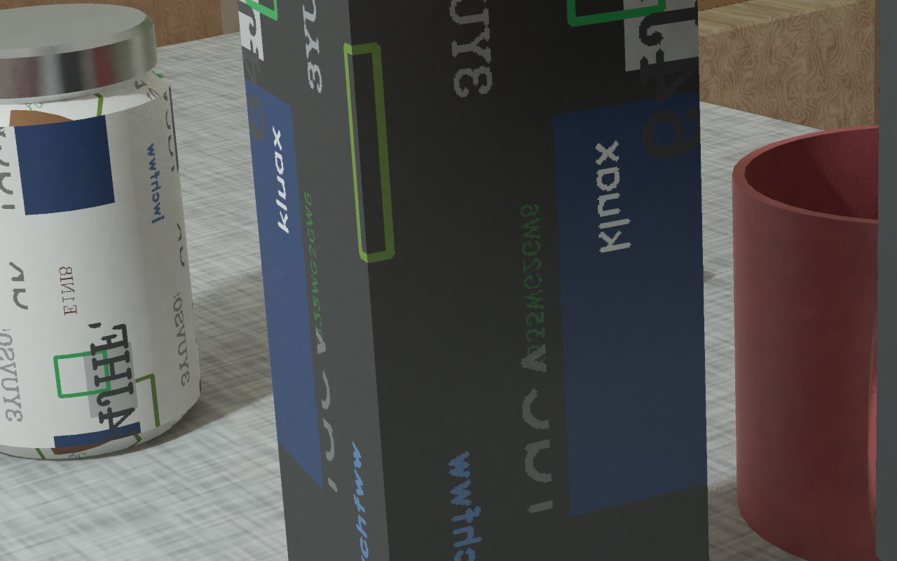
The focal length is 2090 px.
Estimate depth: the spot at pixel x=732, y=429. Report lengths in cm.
About 59.0 cm from the camera.

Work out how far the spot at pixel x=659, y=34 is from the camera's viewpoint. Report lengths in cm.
Close to 40.4 cm.

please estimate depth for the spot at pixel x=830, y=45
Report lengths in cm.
It's 234.5 cm away.

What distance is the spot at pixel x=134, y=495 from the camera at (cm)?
I'd estimate 57.0 cm.

